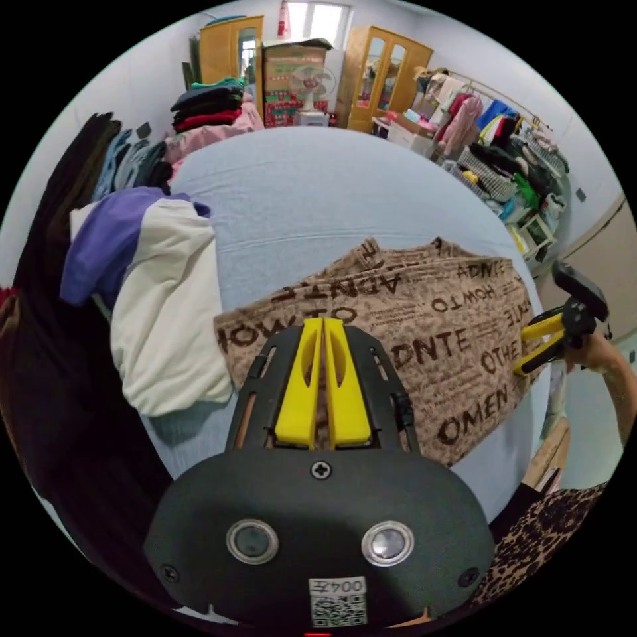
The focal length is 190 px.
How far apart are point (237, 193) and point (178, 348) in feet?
1.132

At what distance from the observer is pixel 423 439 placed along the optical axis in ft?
0.633

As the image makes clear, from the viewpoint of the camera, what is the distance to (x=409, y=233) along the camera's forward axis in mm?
327

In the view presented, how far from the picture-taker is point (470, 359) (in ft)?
0.767

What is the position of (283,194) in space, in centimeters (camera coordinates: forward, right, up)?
(32.9, -7.7, 27.0)

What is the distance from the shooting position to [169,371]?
164 millimetres

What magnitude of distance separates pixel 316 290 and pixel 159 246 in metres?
0.218

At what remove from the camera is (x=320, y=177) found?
358 millimetres

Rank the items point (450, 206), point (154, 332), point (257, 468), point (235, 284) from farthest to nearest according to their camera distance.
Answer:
point (450, 206), point (235, 284), point (154, 332), point (257, 468)

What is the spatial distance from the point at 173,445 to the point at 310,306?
286mm

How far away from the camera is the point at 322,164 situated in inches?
14.88

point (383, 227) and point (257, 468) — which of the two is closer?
point (257, 468)

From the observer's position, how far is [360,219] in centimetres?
32.4

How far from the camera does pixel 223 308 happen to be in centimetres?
25.0

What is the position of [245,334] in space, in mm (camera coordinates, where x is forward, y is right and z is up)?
(216, -90, -12)

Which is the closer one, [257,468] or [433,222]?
[257,468]

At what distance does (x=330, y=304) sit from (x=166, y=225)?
24.5 centimetres

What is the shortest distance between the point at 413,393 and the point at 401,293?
14.7 cm

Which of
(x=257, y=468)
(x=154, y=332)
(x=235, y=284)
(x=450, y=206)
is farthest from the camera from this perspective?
(x=450, y=206)

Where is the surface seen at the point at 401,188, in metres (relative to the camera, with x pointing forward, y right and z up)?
(0.379, 0.209, 0.352)

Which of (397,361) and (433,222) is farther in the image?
(433,222)

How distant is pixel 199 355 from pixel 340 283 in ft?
0.679

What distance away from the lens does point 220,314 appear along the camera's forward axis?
0.698 ft
